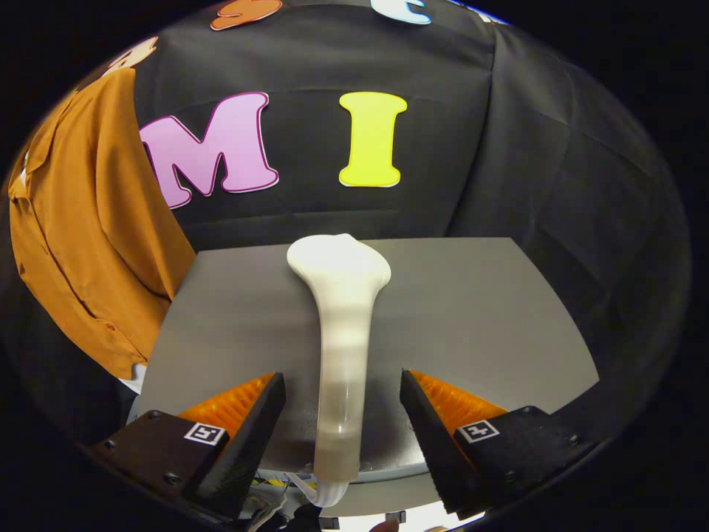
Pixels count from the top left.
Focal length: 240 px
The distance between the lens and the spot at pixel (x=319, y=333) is 22.8 cm.
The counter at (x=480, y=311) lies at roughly 24.5 cm from the camera.
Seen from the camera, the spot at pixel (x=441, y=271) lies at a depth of 29.6 cm.
